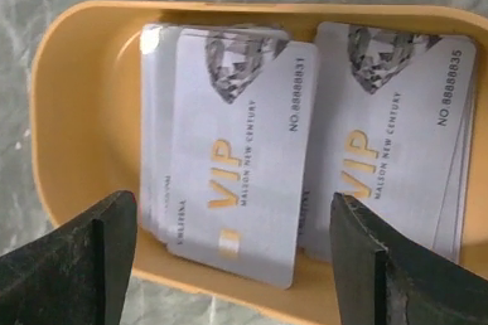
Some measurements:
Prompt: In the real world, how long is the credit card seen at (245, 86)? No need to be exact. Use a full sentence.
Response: At its longest, the credit card seen at (245, 86) measures roughly 0.09 m.

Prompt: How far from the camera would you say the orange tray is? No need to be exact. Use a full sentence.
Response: In camera coordinates, the orange tray has a depth of 0.23 m.

